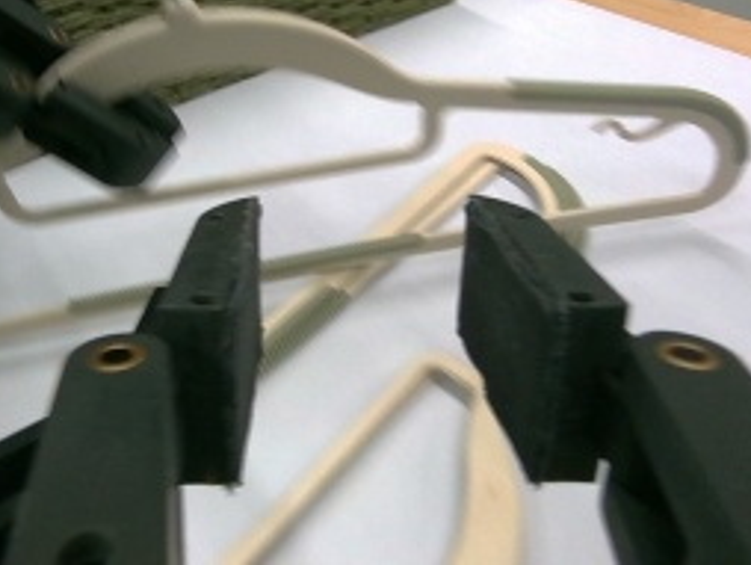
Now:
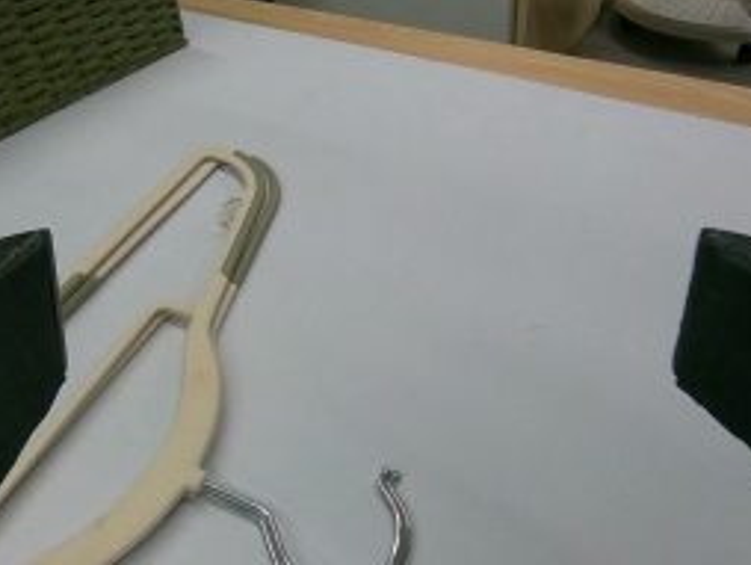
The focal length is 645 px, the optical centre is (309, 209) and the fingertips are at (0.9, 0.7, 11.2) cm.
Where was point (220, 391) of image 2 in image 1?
[519, 531]
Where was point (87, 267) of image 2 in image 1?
[338, 280]
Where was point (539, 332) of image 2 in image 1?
out of view
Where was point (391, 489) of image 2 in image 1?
out of view
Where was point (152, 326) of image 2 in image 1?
[415, 384]
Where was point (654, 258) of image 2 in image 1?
out of view
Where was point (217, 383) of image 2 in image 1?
[516, 515]
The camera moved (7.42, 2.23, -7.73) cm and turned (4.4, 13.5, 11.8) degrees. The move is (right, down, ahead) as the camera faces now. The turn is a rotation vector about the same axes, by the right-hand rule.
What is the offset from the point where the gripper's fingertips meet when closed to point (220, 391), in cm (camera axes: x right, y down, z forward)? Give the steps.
Same point in image 1: (519, 531)
Lens distortion: small
With the camera's turn undone = (519, 531) rotated by (-4.4, -13.5, -11.8) degrees = (430, 540)
Disparity in x = 430 − 220 = 210 px
Pixels from centre = 430 − 309 = 121 px
Depth = (focal length × move right − pixels from centre × move ahead) / disparity = (645 × 7.42 − 121 × (-7.73)) / 210 = (4785.9 − (-935.33)) / 210 = 5721.23 / 210 = 27.2 cm
Right of the camera = (x − centre x) × depth / focal length = (220 − 309) × 27.2 / 645 = -3.8 cm
Down from the camera = (y − centre y) × depth / focal length = (391 − 209) × 27.2 / 645 = 7.7 cm
Offset = (right, down, depth) − fingertips = (-3.8, 7.7, 27.2) − (0.9, 0.7, 11.2) = (-4.7, 7.0, 16.0) cm
Between the fingers? no
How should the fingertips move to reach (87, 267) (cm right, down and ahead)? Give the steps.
Same point in image 1: (338, 280)
Lens distortion: small
With the camera's turn undone = (338, 280) rotated by (-4.4, -13.5, -11.8) degrees = (205, 340)
Disparity in x = 205 − 87 = 118 px
Pixels from centre = 205 − 309 = -104 px
Depth = (focal length × move right − pixels from centre × move ahead) / disparity = (645 × 7.42 − (-104) × (-7.73)) / 118 = (4785.9 − 803.92) / 118 = 3981.98 / 118 = 33.7 cm
Right of the camera = (x − centre x) × depth / focal length = (87 − 309) × 33.7 / 645 = -11.6 cm
Down from the camera = (y − centre y) × depth / focal length = (267 − 209) × 33.7 / 645 = 3.0 cm
Offset = (right, down, depth) − fingertips = (-11.6, 3.0, 33.7) − (0.9, 0.7, 11.2) = (-12.5, 2.3, 22.5) cm
Between the fingers? no
